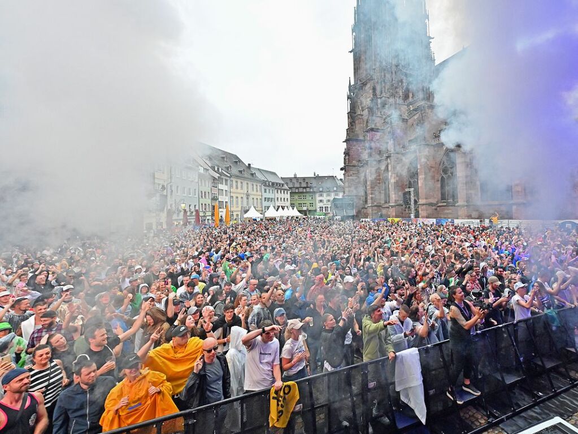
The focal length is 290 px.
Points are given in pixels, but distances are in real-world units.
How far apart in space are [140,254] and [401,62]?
21.7 m

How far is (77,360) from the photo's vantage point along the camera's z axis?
277cm

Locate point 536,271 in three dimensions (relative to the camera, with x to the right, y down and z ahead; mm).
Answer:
(6314, 1384, 7504)

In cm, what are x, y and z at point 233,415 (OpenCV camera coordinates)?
(-56, 199, 296)

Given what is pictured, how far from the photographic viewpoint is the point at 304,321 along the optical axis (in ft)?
15.1

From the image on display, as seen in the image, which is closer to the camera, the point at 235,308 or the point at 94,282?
the point at 235,308

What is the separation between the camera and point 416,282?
8023mm

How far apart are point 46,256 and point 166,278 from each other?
374 cm

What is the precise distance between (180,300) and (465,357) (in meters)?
4.76

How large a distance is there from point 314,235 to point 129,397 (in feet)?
52.8

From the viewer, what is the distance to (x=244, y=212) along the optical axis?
33.9 meters

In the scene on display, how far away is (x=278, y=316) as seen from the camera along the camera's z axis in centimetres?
438

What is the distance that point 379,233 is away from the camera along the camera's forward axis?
728 inches

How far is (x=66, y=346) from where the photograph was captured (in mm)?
3275

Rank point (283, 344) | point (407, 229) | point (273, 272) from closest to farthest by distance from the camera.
point (283, 344)
point (273, 272)
point (407, 229)

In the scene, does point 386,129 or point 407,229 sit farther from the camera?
point 386,129

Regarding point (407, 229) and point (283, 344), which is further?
point (407, 229)

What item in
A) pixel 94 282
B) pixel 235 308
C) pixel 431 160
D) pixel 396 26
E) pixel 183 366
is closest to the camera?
pixel 183 366

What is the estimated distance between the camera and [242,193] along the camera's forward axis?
28.1 meters

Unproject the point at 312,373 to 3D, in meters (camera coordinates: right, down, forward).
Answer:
(0.35, 2.34, 4.42)

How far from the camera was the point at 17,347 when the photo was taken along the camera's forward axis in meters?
3.54

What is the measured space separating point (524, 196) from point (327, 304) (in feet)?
17.9

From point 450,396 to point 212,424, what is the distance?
3.33 metres
